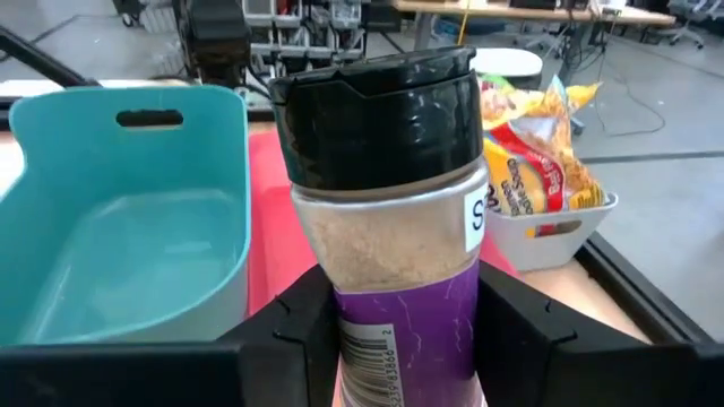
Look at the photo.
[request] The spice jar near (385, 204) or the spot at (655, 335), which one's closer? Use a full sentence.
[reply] Looking at the spot at (655, 335) and the spice jar near (385, 204), the camera sits closer to the spice jar near (385, 204).
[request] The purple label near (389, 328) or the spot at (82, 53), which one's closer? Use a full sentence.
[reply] Looking at the spot at (82, 53) and the purple label near (389, 328), the camera sits closer to the purple label near (389, 328).
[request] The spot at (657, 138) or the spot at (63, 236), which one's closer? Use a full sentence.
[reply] Looking at the spot at (63, 236) and the spot at (657, 138), the camera sits closer to the spot at (63, 236).
